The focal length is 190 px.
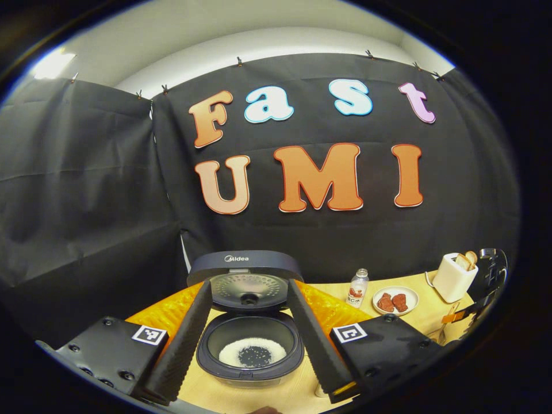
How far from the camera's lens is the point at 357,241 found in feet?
2.381

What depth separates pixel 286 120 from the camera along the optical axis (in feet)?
2.443

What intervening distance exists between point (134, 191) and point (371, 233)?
45.69 inches

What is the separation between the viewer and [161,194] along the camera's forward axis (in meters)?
0.956

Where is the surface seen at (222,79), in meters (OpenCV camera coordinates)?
(-0.274, -0.876, 0.813)

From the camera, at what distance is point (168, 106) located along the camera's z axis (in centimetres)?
92.7

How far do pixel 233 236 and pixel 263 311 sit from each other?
60.6cm

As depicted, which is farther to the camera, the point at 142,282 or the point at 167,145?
the point at 167,145

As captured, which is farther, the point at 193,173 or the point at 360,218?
the point at 193,173

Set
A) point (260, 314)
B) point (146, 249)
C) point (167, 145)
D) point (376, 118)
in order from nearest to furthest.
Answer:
1. point (260, 314)
2. point (376, 118)
3. point (146, 249)
4. point (167, 145)

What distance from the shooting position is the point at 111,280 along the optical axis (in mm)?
488

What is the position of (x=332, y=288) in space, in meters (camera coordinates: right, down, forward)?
(0.259, 0.394, 0.698)

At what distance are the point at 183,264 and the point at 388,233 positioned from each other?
3.935 ft

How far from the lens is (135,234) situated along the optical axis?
27.72 inches

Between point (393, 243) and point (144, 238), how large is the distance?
1181 millimetres

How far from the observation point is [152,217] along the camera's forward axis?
0.843 m

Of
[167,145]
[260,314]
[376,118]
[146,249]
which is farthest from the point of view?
[167,145]

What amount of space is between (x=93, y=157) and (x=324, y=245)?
1.169 meters

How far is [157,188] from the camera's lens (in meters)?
0.929

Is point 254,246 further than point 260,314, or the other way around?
point 254,246

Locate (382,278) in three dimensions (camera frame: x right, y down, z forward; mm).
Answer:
(502, 356, 677)

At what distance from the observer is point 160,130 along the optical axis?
946mm

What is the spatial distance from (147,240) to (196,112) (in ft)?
2.907
